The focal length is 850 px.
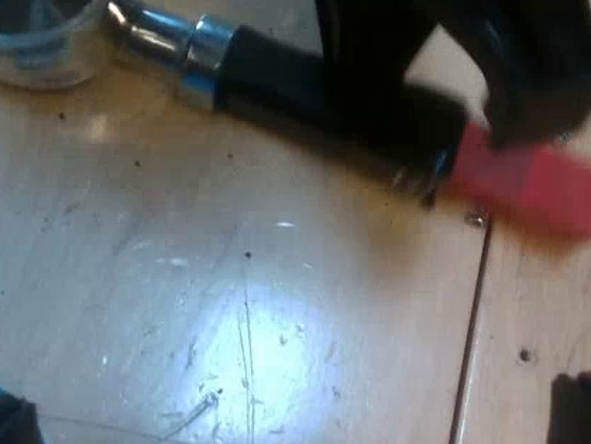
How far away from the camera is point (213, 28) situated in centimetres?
24.7

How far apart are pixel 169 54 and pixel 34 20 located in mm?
38

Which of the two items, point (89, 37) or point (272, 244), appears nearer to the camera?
point (89, 37)

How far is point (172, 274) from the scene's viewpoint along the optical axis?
24.9 cm

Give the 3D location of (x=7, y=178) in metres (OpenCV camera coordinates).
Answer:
(-0.085, -0.013, 0.250)

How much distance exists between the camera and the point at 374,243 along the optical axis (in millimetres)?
260

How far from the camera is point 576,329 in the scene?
260 millimetres

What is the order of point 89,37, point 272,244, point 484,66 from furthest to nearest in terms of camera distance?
point 272,244
point 89,37
point 484,66

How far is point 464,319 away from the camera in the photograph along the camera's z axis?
257 mm

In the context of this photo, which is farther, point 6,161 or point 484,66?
point 6,161

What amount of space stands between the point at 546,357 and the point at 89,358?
0.134 m

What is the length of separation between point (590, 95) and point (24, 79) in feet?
0.499

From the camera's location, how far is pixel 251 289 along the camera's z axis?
0.824 feet

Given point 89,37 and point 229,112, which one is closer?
point 89,37

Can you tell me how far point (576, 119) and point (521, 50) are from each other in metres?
0.020

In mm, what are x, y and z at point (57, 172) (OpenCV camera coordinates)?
(-71, -15, 253)

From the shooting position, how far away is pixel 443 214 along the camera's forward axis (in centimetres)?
26.5

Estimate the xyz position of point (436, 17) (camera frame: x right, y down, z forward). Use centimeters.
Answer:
(2.9, -4.2, 17.9)

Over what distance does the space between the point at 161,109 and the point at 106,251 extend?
48 mm

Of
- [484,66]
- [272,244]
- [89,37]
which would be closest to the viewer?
[484,66]

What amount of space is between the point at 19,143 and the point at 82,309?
54mm

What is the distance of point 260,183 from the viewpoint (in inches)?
10.25

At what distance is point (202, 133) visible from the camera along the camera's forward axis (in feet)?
0.860
